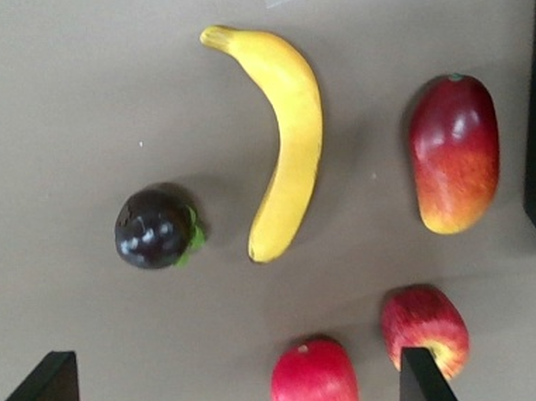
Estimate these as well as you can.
(1) Which is closer to the end-of-arm tool, the apple near (315, 398) or the red oblong fruit near (452, 121)?
Solution: Nearer: the red oblong fruit
(2) Please tell me how far I should go up or down in the gripper's frame to center on the banana.
Solution: Just 0.109 m up.
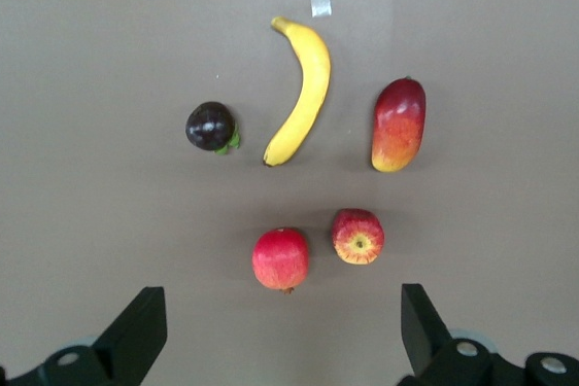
(3) Please tell me how far I should go up or down in the gripper's frame to center on the red oblong fruit near (401, 107).
Solution: Just 0.077 m up.
